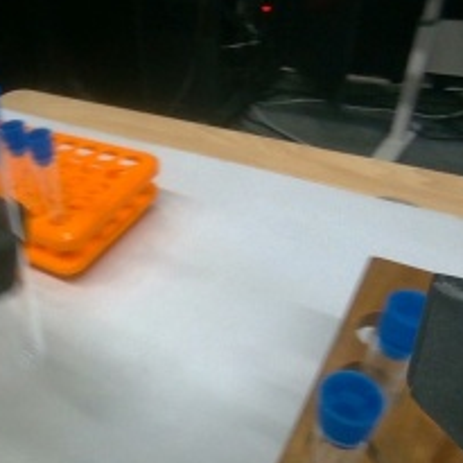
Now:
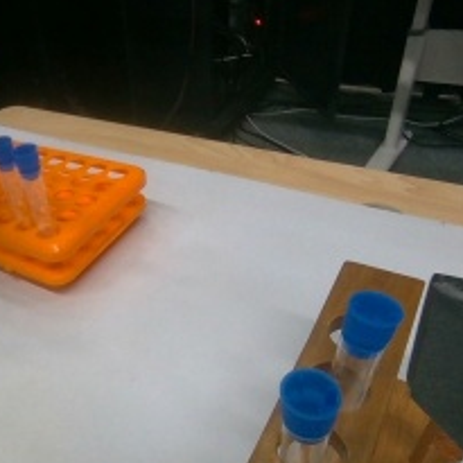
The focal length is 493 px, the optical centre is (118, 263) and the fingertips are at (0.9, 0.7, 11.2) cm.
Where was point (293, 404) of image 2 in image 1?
[332, 408]
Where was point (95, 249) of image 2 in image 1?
[107, 238]
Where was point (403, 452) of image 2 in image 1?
[424, 454]
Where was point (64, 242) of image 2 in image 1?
[75, 230]
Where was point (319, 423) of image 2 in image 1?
[359, 428]
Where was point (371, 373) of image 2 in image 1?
[403, 375]
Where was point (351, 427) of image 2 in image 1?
[381, 431]
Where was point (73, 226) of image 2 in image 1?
[84, 214]
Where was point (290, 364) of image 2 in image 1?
[314, 363]
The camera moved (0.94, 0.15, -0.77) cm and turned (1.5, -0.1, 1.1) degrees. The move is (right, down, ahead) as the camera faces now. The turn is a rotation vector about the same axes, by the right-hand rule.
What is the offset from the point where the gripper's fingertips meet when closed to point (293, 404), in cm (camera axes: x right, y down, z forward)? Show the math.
Same point in image 1: (332, 408)
Lens distortion: small
With the camera's turn undone = (332, 408) rotated by (-1.5, 0.1, -1.1) degrees = (338, 418)
Shift in x = 338 - 293 = 45 px
Pixels from centre = 338 - 118 = 220 px
Depth = (focal length * move right - pixels from centre * move ahead) / shift = (493 * 0.94 - 220 * (-0.77)) / 45 = (463.42 - (-169.4)) / 45 = 632.82 / 45 = 14.1 cm
Right of the camera = (x - centre x) * depth / focal length = (293 - 118) * 14.1 / 493 = 5.0 cm
Down from the camera = (y - centre y) * depth / focal length = (404 - 263) * 14.1 / 493 = 4.0 cm
From the fingertips = (right, down, depth) - fingertips = (5.0, 4.0, 14.1) - (0.9, 0.7, 11.2) = (4.1, 3.3, 2.9) cm
Between the fingers? no
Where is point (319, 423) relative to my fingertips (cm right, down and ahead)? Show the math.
Same point in image 1: (359, 428)
Lens distortion: small
With the camera's turn undone = (359, 428) rotated by (-1.5, 0.1, -1.1) degrees = (366, 438)
Shift in x = 366 - 319 = 47 px
Pixels from centre = 366 - 118 = 248 px
Depth = (focal length * move right - pixels from centre * move ahead) / shift = (493 * 0.94 - 248 * (-0.77)) / 47 = (463.42 - (-190.96)) / 47 = 654.38 / 47 = 13.9 cm
Right of the camera = (x - centre x) * depth / focal length = (319 - 118) * 13.9 / 493 = 5.7 cm
Down from the camera = (y - centre y) * depth / focal length = (423 - 263) * 13.9 / 493 = 4.5 cm
From the fingertips = (right, down, depth) - fingertips = (5.7, 4.5, 13.9) - (0.9, 0.7, 11.2) = (4.8, 3.8, 2.7) cm
Between the fingers? no
